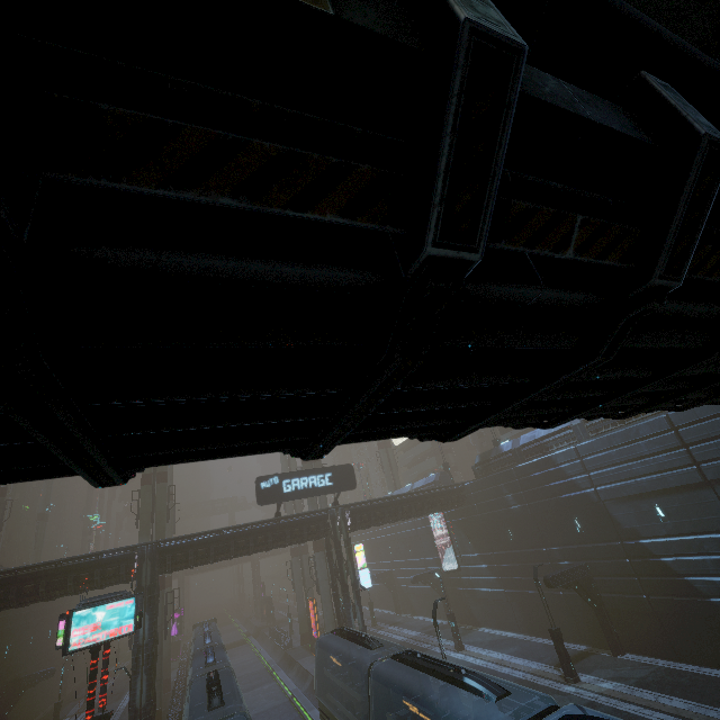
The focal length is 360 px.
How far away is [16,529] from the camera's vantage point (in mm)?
55844

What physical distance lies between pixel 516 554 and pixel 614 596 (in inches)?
297

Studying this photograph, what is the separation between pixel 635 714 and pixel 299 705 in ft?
76.0

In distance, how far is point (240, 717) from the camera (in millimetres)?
13102

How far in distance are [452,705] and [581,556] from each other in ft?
55.4

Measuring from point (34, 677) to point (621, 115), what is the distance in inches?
2059

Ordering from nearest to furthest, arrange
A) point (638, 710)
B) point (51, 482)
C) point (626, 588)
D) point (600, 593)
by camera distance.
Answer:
1. point (638, 710)
2. point (626, 588)
3. point (600, 593)
4. point (51, 482)

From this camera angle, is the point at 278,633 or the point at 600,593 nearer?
the point at 600,593

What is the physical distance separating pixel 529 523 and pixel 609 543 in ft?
20.5

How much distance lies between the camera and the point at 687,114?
5.35ft

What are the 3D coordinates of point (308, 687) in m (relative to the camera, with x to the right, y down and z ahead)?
(-4.32, 27.66, 30.36)

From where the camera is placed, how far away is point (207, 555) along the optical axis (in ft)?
82.5

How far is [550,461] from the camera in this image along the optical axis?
2617 centimetres

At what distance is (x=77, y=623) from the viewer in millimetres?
14695

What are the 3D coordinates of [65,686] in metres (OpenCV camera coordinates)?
(-36.36, 40.40, 44.50)

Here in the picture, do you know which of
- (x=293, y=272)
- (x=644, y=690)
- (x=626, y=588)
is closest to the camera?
(x=293, y=272)

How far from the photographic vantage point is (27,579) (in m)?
21.2

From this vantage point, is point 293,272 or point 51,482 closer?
point 293,272

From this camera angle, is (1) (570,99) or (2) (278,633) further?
(2) (278,633)

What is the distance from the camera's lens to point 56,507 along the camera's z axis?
240 ft

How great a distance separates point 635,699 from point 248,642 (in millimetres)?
55854

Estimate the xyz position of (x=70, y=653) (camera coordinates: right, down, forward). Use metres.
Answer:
(-11.42, 11.56, 14.20)

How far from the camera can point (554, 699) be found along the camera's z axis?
61.5 feet
